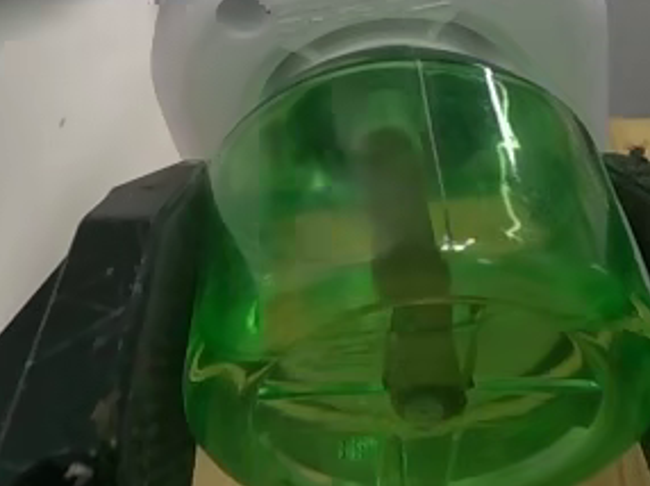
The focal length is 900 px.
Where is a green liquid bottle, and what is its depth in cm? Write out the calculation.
Location: (430, 330)
Edge pixels: (201, 286), (648, 286)
Span in the image = 648 - 201 = 447 px
Real span ≈ 3.9 cm
Distance from the camera = focal length * real span / span in the image = 900 * 3.9 / 447 = 7.9 cm
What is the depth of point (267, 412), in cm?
7.8
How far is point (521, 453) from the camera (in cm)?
8.0
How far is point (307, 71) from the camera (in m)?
0.088
